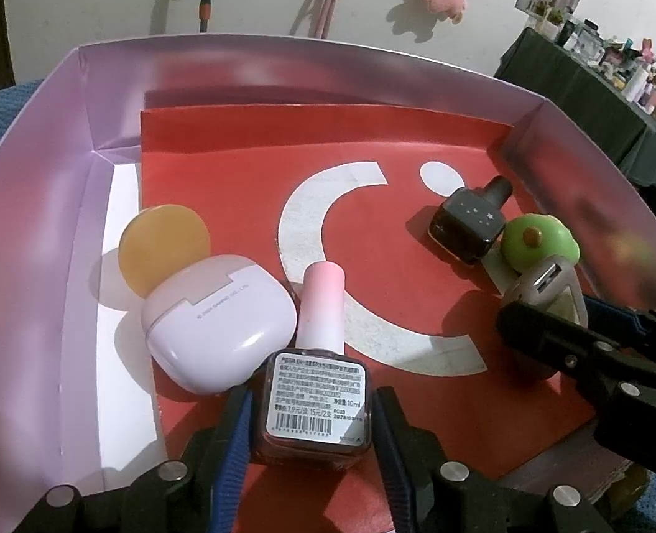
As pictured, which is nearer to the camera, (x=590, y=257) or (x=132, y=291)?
(x=132, y=291)

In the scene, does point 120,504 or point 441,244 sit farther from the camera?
point 441,244

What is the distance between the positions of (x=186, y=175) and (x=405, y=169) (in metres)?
0.132

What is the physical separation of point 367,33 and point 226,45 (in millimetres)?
1221

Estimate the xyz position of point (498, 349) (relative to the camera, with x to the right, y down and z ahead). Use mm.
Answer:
(82, 38, 167)

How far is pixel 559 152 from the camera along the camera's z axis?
0.784ft

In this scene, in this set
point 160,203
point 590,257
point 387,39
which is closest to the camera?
point 160,203

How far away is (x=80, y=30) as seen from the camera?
0.873 metres

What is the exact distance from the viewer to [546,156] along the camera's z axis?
250mm

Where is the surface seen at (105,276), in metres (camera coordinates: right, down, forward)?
(-0.093, 0.003, 0.142)

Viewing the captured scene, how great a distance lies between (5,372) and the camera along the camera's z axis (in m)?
0.079

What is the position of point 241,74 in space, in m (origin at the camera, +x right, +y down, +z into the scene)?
(-0.045, -0.104, 0.184)

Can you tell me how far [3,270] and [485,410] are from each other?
7.36 inches

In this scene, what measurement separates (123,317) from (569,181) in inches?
11.28

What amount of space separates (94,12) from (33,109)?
122.3cm

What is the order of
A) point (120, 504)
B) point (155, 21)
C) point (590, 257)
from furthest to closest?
point (155, 21) → point (590, 257) → point (120, 504)

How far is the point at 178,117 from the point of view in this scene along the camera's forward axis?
7.11 inches

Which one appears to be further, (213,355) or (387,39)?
(387,39)

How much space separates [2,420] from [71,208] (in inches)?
4.44

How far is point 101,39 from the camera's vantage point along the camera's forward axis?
929 millimetres

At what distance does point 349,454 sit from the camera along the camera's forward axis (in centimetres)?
10.2

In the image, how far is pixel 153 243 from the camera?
4.96 inches

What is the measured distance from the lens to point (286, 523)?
0.100 metres
